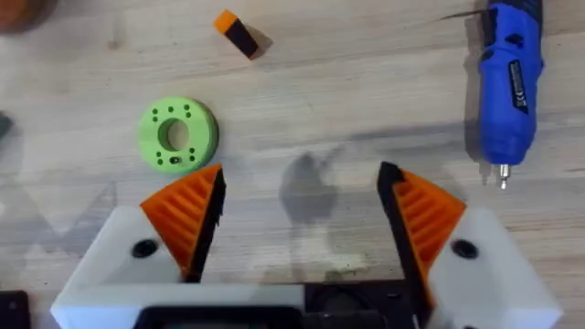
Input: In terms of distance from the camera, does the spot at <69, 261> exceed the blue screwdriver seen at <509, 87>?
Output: yep
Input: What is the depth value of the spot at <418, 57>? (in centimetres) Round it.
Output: 36 cm
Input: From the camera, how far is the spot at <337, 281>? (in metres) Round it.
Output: 0.37 m
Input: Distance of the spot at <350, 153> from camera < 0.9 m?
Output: yep
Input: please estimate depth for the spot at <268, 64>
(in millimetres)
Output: 379 mm
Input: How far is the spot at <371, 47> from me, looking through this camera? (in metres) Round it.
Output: 0.36 m
